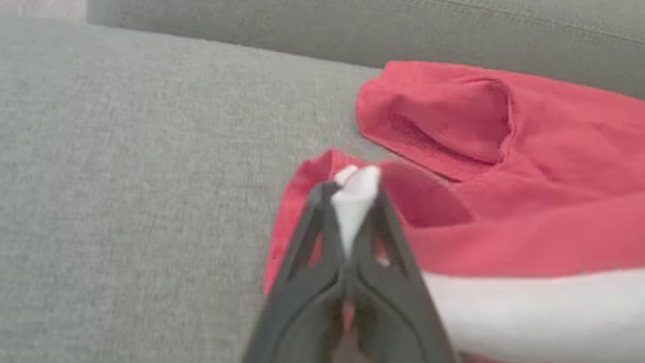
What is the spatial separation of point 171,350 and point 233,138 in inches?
3.57

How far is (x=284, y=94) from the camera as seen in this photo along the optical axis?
246 millimetres

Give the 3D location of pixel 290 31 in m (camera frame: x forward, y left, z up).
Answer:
(0.399, 0.025, 0.114)

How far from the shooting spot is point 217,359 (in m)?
0.156

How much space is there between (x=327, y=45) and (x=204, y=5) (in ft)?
0.316

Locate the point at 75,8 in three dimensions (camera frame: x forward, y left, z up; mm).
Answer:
(775, 364, 256)

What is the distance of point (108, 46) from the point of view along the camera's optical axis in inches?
9.64

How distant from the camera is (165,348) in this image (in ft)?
0.510

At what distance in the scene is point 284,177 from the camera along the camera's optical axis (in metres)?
0.207

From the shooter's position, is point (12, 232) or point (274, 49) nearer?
point (12, 232)

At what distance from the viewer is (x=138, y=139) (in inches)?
8.06

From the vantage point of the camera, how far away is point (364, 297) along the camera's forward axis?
7.9 cm

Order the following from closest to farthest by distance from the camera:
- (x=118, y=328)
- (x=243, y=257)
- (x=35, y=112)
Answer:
(x=118, y=328) < (x=243, y=257) < (x=35, y=112)

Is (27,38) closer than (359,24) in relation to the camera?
Yes

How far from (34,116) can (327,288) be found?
17.1cm

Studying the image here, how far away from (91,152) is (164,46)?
0.082 m

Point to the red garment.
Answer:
(626, 215)

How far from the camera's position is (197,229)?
18.3cm
